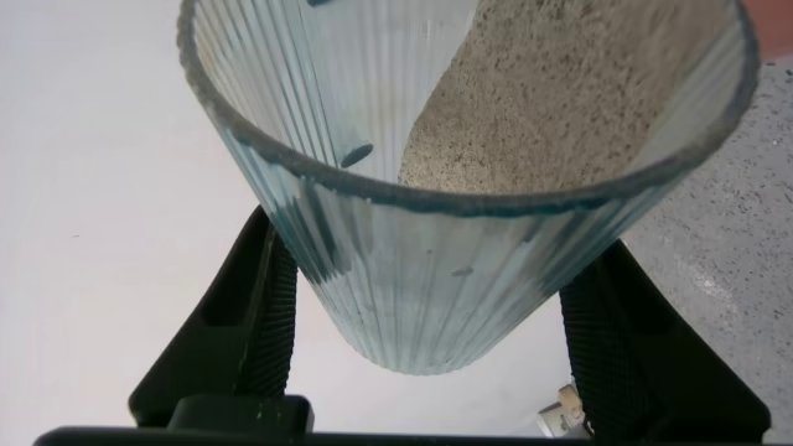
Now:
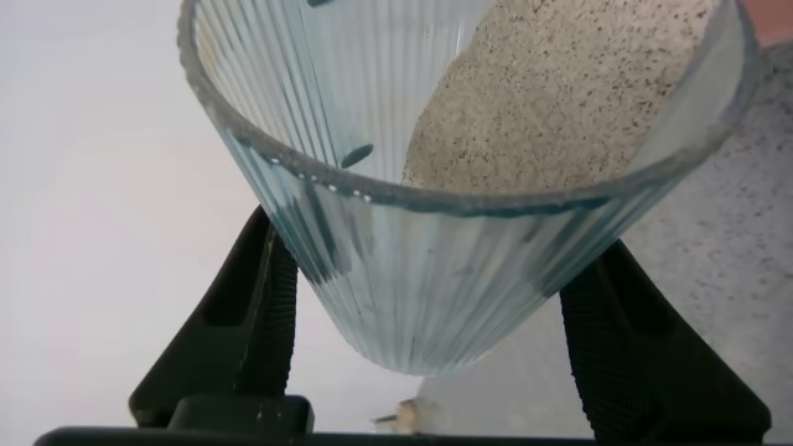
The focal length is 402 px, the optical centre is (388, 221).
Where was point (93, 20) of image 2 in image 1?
[167, 183]
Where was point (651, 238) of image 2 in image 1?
[768, 204]
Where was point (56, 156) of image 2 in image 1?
[182, 292]
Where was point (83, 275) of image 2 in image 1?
hidden
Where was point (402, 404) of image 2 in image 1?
[561, 391]
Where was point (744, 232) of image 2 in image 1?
out of view
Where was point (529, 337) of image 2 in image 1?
hidden
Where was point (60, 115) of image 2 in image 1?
[173, 262]
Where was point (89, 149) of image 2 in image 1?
[203, 277]
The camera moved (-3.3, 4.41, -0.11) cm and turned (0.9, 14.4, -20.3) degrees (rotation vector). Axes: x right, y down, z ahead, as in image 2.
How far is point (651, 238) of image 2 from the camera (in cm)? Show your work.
Match in image 1: (768, 204)
Lens distortion: small
With the camera's turn undone = (768, 204) rotated by (-0.9, -14.4, 20.3) degrees = (598, 308)
Disparity in y = 308 - 238 = 70 px
Pixels from centre = 308 - 221 = 87 px
Depth = (focal length × move down - pixels from centre × move ahead) / disparity = (402 × 4.41 - 87 × (-0.11)) / 70 = (1772.82 - (-9.57)) / 70 = 1782.39 / 70 = 25.5 cm
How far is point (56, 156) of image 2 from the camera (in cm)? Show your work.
Match in image 1: (182, 292)
Lens distortion: small
With the camera's turn undone = (182, 292) rotated by (-0.9, -14.4, 20.3) degrees = (17, 202)
Disparity in y = 202 - 156 = 46 px
Pixels from centre = 202 - 221 = -19 px
Depth = (focal length × move down - pixels from centre × move ahead) / disparity = (402 × 4.41 - (-19) × (-0.11)) / 46 = (1772.82 - 2.09) / 46 = 1770.73 / 46 = 38.5 cm
